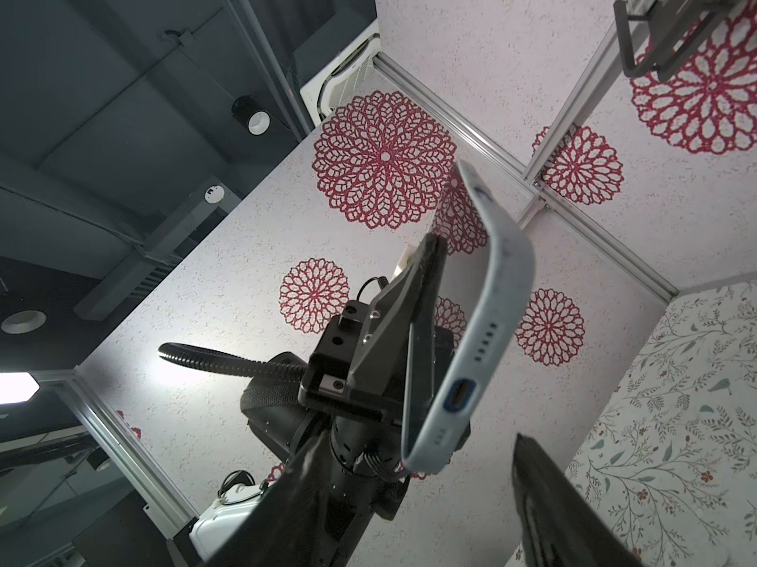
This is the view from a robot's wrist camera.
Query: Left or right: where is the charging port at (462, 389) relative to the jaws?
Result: right
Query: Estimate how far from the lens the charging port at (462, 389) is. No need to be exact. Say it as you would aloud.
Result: three inches
